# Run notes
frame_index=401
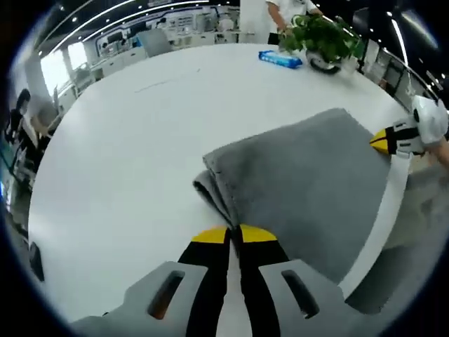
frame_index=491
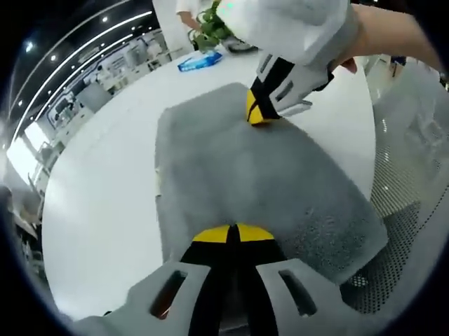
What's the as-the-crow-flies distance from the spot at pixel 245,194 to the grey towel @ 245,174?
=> roughly 22 mm
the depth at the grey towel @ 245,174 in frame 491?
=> roughly 147 mm
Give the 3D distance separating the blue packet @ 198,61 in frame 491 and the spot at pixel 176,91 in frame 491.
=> roughly 222 mm
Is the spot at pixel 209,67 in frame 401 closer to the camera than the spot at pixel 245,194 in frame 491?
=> no
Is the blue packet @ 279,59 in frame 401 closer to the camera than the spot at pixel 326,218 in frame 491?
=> no
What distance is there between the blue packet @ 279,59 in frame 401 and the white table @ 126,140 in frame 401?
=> roughly 571 mm
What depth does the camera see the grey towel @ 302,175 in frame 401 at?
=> roughly 135 mm
